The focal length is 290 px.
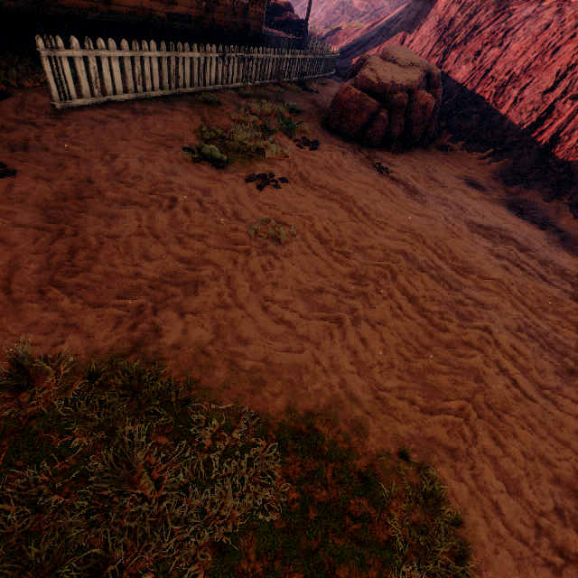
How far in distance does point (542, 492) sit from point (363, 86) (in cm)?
840

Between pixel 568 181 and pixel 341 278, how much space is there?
8.43 m

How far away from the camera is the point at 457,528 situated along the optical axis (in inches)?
78.8

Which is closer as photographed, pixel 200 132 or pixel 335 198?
pixel 335 198

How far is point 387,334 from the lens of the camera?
10.2 ft

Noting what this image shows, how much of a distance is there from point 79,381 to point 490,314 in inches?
178

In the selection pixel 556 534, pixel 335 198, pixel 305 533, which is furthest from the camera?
pixel 335 198

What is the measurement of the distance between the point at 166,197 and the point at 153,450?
127 inches

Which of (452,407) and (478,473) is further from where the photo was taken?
(452,407)

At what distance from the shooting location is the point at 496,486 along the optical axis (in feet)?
7.34

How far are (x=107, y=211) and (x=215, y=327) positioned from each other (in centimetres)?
213

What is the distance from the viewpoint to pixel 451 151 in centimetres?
933

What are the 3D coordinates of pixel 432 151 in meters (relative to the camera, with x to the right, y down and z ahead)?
(4.48, -4.31, 9.05)

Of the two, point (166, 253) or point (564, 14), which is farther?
point (564, 14)

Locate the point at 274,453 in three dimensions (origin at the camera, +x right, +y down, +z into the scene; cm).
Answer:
(-11, 118, 206)

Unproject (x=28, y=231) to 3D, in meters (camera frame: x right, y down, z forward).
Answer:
(-2.66, -0.59, 2.95)

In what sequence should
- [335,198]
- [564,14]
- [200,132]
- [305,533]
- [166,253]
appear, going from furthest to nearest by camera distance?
[564,14] > [200,132] > [335,198] > [166,253] > [305,533]

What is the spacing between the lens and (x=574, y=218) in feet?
23.3

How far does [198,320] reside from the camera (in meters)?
2.68

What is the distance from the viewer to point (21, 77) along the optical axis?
5.72 m

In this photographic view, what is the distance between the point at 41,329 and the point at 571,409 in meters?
5.03

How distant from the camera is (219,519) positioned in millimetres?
1746

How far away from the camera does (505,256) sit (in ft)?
17.0
